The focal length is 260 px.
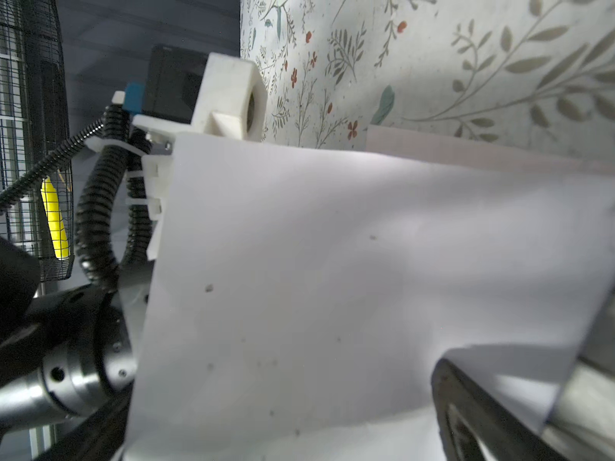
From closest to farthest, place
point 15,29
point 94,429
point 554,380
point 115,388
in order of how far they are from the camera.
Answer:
point 94,429, point 554,380, point 115,388, point 15,29

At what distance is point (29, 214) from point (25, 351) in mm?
520

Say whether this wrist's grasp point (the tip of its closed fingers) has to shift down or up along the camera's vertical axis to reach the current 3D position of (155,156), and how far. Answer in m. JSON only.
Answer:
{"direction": "up", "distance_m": 0.079}

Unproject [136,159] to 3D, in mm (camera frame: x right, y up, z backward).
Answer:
(-74, 29, -110)

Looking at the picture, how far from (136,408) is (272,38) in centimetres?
37.6

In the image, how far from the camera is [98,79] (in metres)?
0.470

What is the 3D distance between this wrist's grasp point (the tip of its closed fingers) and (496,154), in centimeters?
10.4

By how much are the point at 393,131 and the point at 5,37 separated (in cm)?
64.1

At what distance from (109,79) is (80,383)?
1.890 feet

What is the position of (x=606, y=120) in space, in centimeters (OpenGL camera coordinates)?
(8.2, 2.8, -7.1)

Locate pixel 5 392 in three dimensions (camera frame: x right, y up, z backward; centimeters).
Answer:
(-11.8, -5.9, -10.0)

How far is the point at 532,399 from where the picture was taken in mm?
83

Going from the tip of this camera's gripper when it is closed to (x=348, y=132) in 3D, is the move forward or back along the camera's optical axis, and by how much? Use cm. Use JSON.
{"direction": "forward", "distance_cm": 8.5}

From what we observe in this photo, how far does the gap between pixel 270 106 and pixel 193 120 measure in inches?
10.26

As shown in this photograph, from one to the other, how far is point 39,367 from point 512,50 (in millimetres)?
208

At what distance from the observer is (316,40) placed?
0.219 m

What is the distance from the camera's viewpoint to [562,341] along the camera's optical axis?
79 mm

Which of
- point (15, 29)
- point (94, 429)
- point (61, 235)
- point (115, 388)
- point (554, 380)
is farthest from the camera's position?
point (15, 29)

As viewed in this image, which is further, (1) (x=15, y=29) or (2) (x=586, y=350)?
(1) (x=15, y=29)

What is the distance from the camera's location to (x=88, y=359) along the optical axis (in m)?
0.098

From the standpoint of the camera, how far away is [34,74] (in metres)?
0.429

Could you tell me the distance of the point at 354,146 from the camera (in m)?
0.174

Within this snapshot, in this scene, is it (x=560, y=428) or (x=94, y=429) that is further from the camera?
(x=560, y=428)

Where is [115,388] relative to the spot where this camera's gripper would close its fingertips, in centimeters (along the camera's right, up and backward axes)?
(-7.3, -1.0, -0.6)

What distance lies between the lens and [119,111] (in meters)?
0.110

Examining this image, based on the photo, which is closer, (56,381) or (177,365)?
(177,365)

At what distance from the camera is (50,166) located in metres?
0.154
